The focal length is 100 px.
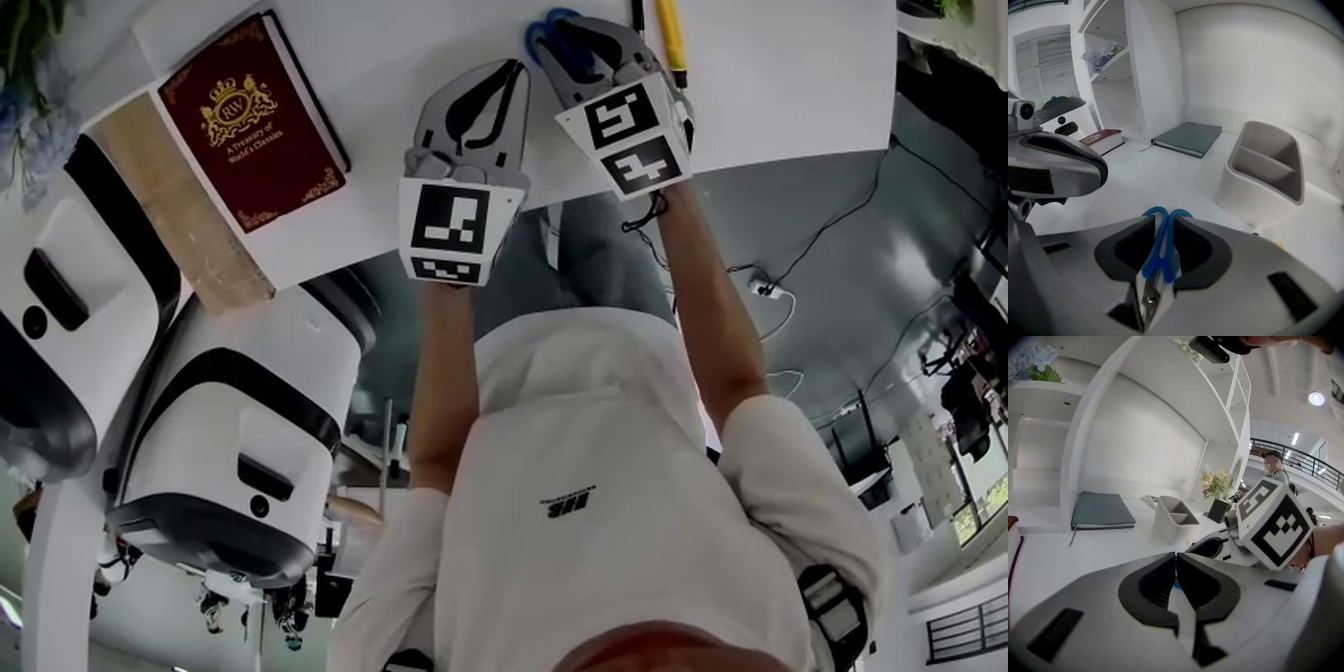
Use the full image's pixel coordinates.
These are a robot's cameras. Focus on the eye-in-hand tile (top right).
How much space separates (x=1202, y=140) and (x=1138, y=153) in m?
0.171

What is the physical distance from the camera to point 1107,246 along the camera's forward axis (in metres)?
0.039

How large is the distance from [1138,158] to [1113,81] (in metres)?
0.397

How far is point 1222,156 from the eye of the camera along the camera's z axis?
0.728ft

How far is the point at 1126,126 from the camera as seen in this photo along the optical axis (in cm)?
44.1

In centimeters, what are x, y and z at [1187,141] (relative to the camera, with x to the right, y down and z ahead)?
(3.0, -6.7, 25.2)

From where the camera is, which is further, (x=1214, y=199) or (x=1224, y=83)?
(x=1224, y=83)

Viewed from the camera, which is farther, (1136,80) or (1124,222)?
(1136,80)

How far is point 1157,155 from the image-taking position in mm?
234

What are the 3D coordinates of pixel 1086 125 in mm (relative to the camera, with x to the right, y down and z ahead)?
(-660, -322, 535)

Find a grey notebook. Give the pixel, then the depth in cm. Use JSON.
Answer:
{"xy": [1189, 139], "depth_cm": 26.1}

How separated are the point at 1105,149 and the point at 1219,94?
43.0cm

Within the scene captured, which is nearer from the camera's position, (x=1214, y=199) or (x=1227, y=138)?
(x=1214, y=199)

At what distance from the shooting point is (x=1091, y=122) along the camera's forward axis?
1.881 feet

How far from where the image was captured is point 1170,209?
12.8cm

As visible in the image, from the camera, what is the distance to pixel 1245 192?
3.43 inches

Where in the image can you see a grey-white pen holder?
(1264,171)

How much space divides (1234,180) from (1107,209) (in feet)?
0.564

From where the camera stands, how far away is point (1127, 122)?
1.461 ft
